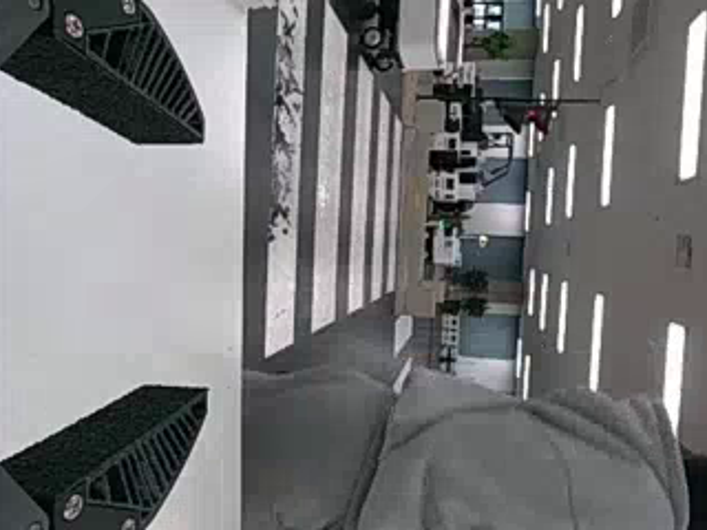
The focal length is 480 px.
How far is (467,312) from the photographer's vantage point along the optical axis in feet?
33.84

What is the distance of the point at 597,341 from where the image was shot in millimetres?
5887

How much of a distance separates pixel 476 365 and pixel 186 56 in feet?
34.36

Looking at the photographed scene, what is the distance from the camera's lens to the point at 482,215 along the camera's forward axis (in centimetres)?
1005.3

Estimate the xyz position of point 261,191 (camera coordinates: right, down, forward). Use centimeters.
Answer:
(-45.6, -37.2, 243.6)

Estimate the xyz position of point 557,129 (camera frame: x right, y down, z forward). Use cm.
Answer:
(370.8, -246.9, 847.3)

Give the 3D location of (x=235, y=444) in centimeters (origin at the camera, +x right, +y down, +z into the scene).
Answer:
(-16.1, 24.7, 66.7)

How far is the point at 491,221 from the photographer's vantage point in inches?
393.65

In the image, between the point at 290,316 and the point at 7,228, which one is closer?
the point at 7,228

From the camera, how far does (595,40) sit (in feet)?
22.26

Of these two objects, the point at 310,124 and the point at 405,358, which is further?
the point at 405,358

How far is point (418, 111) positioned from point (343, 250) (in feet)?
11.47

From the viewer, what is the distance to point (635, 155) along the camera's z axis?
495.0 centimetres

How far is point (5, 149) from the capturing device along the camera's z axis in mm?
333

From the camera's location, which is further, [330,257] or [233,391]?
[330,257]

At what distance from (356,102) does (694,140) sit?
8.817 feet

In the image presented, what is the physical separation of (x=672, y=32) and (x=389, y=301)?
13.551 ft

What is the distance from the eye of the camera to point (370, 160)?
469.3 cm

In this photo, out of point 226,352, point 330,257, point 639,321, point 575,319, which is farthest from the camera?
point 575,319

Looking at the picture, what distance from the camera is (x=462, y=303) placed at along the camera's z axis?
10333 mm

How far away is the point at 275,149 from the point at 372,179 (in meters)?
2.36

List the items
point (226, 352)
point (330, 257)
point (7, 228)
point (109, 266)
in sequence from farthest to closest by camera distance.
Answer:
point (330, 257) → point (226, 352) → point (109, 266) → point (7, 228)

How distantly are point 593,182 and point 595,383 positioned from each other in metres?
2.86
